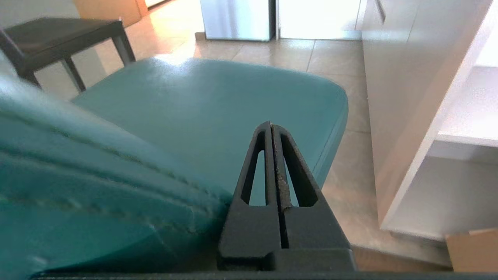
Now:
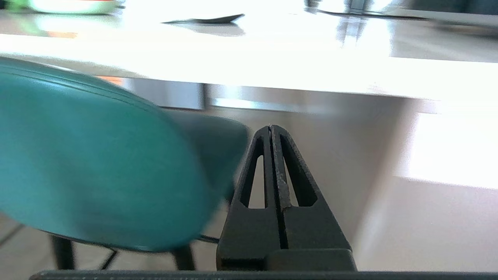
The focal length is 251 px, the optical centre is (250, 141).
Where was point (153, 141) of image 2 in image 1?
out of view
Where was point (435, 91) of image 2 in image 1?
out of view
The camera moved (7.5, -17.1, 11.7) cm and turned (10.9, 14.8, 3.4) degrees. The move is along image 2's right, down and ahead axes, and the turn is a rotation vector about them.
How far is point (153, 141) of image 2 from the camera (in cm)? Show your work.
Match in image 1: out of view, so can't triangulate
Depth by eye ≈ 26.1 cm
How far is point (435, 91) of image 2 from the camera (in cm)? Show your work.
Match in image 1: out of view, so can't triangulate
Depth by eye ≈ 24.0 cm
